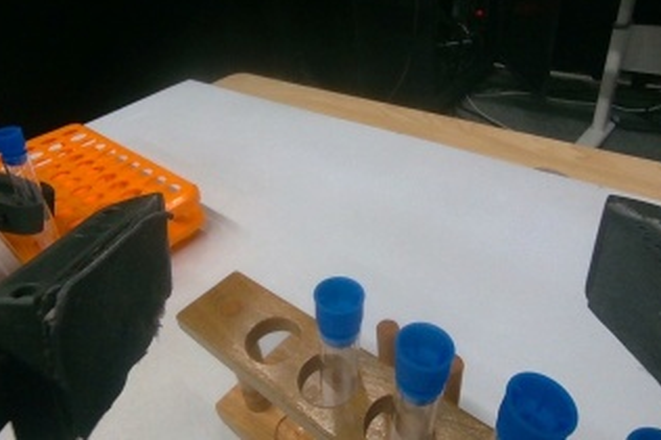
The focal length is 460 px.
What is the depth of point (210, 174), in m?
0.470
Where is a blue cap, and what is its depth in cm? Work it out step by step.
Location: (423, 344)
Edge pixels: (425, 323), (425, 403)
Size in pixels = 403 - 323 = 80 px
Physical size ≈ 2.1 cm
Depth = focal length × physical size / size in pixels = 460 × 2.1 / 80 = 12.1 cm
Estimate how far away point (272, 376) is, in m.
0.167
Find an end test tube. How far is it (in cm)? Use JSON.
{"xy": [337, 292], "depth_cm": 14.8}
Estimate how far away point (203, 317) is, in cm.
19.5
